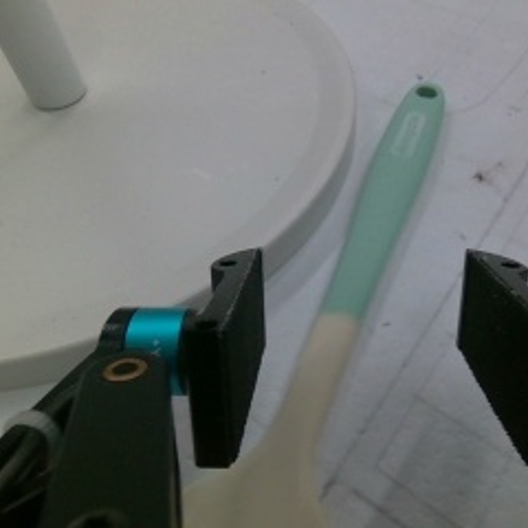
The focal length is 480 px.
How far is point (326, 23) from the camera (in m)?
0.21
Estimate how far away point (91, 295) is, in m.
0.12
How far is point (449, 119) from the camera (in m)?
0.18
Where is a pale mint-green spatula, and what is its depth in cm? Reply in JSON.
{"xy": [260, 493], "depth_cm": 10.2}
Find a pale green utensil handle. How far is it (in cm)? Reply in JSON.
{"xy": [399, 166], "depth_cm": 15.6}
